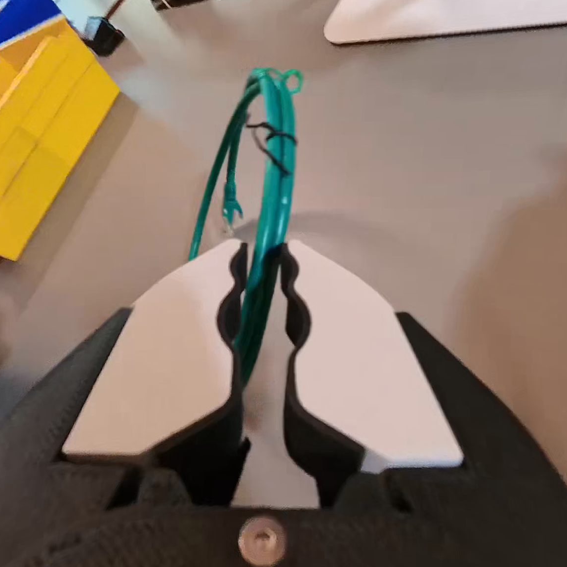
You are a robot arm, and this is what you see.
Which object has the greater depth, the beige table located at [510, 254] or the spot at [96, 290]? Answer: the spot at [96, 290]
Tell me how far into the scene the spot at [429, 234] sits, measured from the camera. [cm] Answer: 23 centimeters
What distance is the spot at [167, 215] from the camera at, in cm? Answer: 35 centimeters
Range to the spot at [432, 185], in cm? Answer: 24 centimeters
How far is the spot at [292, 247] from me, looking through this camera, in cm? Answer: 12 centimeters
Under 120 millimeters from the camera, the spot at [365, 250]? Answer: no
